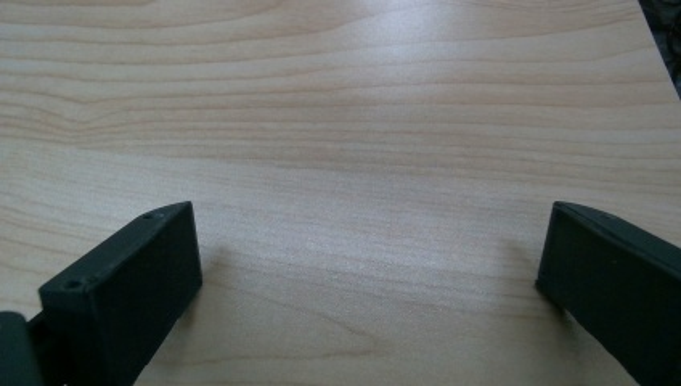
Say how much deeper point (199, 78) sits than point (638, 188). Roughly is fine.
2 centimeters
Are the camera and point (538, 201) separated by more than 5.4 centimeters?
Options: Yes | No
Yes
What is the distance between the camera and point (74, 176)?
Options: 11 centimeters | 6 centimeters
11 centimeters
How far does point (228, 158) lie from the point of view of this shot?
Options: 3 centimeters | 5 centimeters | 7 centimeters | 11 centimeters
11 centimeters
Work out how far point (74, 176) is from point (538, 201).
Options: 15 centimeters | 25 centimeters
15 centimeters
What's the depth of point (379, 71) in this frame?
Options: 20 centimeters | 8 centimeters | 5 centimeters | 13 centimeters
13 centimeters
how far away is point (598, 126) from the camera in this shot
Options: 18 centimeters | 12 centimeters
12 centimeters
